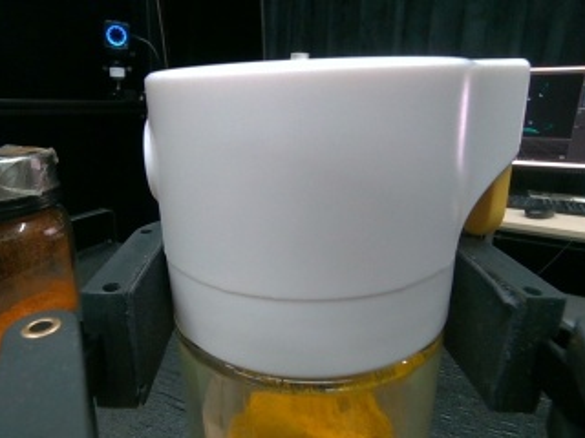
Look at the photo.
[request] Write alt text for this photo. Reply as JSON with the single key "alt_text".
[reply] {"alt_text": "Close-up of a clear container with a large white top and yellow contents, between two dark gripper jaws"}
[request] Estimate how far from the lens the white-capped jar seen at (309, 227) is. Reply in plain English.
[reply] It's about 58 millimetres away.
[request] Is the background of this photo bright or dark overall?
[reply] Mostly dark
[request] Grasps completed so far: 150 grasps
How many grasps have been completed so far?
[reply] 150 grasps
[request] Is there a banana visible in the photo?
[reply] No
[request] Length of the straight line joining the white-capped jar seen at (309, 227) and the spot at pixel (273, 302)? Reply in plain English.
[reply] Best guess: 14 millimetres.
